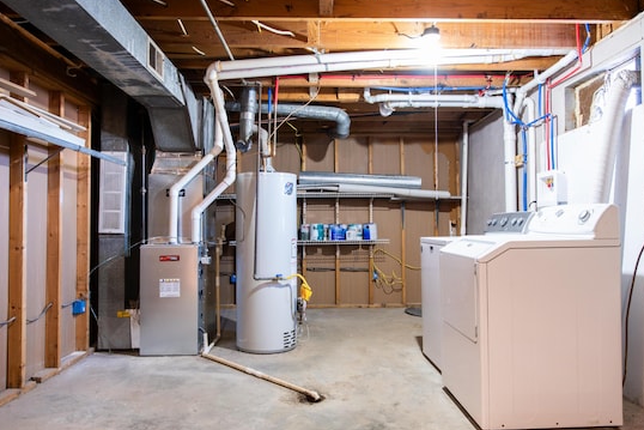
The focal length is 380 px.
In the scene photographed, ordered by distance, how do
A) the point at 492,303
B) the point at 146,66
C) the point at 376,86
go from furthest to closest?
the point at 376,86, the point at 146,66, the point at 492,303

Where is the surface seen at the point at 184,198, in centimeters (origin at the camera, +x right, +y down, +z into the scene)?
(-122, -15, 342)

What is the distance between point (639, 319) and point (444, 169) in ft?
10.7

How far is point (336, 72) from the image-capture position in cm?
351

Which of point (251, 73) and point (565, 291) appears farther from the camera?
point (251, 73)

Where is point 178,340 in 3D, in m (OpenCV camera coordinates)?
(-1.19, 1.05, 3.17)

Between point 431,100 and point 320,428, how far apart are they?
10.0 feet

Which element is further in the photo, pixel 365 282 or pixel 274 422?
pixel 365 282

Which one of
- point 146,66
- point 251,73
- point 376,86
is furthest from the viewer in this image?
point 376,86

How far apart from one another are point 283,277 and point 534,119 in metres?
2.55

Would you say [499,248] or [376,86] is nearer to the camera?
[499,248]

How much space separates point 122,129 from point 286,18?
182cm

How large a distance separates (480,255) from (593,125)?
1374mm

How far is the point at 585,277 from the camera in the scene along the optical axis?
6.23 ft

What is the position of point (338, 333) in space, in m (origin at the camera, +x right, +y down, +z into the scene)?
(0.16, 1.19, 3.78)

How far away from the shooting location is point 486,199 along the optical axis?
14.2ft

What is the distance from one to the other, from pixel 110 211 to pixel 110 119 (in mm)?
788

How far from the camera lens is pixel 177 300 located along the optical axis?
3.17 metres

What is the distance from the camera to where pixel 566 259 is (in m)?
1.90

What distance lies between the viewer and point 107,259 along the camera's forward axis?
129 inches

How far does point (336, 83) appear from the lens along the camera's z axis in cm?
350

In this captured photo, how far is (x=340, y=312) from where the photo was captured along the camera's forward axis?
4755 mm

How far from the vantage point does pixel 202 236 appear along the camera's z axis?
139 inches
